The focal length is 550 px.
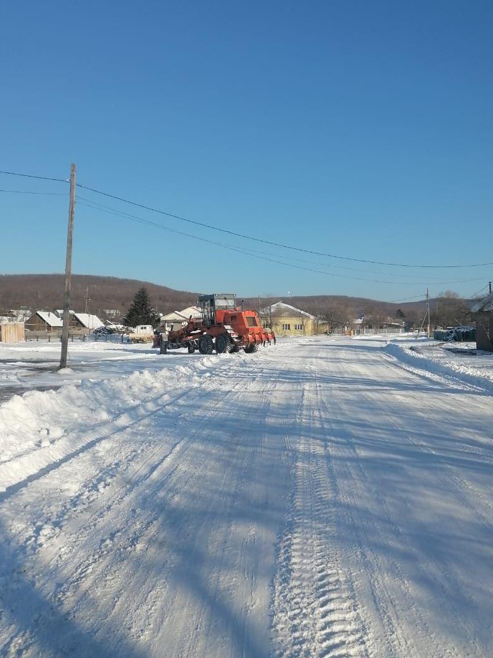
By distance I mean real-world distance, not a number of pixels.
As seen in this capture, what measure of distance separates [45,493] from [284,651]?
378 centimetres

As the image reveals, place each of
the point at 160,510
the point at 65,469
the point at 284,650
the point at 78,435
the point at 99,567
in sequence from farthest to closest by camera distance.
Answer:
1. the point at 78,435
2. the point at 65,469
3. the point at 160,510
4. the point at 99,567
5. the point at 284,650

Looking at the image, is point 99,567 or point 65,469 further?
point 65,469

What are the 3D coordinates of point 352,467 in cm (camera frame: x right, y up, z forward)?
(141, -183, 734)

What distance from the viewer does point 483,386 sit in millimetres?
17533

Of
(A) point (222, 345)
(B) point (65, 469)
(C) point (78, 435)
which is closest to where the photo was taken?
(B) point (65, 469)

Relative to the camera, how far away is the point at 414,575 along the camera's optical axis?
14.0ft

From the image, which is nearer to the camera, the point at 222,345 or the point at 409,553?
the point at 409,553

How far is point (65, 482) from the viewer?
671cm

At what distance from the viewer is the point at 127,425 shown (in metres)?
10.5

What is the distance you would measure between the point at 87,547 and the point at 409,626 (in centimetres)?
276

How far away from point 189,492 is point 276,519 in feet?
4.35

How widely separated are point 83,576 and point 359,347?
46.8 meters

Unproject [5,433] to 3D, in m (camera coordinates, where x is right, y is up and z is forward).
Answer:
(-3.65, -1.59, 8.62)

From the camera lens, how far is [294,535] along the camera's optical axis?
5117 mm

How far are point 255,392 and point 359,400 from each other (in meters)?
3.01

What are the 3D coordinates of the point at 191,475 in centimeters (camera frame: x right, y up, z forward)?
(-70, -186, 714)

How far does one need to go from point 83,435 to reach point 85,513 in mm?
3683

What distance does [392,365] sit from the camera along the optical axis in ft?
89.3

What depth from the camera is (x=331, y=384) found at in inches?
677

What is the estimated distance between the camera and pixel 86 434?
9422 mm

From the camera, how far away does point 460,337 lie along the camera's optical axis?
61451 millimetres

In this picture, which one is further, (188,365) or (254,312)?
(254,312)
